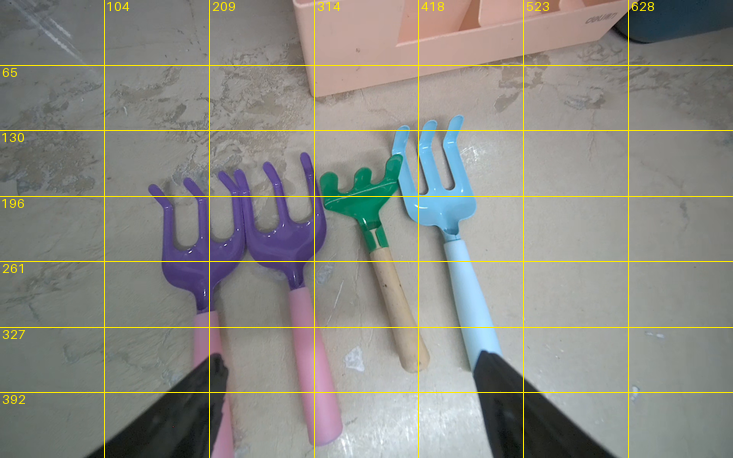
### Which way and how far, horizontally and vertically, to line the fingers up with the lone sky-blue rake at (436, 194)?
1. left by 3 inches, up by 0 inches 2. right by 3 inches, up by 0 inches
2

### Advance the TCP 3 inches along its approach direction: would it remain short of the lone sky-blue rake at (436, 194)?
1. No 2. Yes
2

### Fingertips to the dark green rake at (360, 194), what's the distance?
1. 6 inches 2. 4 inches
1

